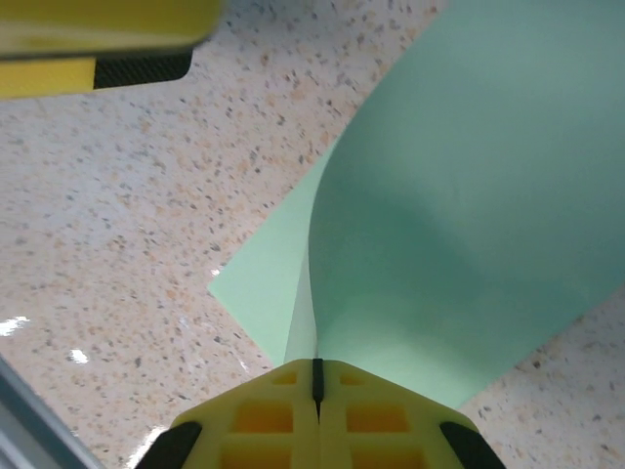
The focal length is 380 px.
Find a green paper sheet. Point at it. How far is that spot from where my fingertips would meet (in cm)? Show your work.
Where the fingertips would meet: at (319, 380), depth ≈ 9.3 cm
Green paper sheet: at (463, 232), depth ≈ 12.7 cm
Forward = object depth - fingertip depth = 12.7 - 9.3 = 3.4 cm
Right of the fingertips ≈ 4.8 cm
Down from the fingertips ≈ -3.7 cm
Total distance = √(forward² + right² + down²) = √(3.4² + 4.8² + (-3.7)²) = 6.9 cm
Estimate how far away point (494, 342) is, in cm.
12.6
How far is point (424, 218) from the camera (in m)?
0.131
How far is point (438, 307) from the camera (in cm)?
13.1
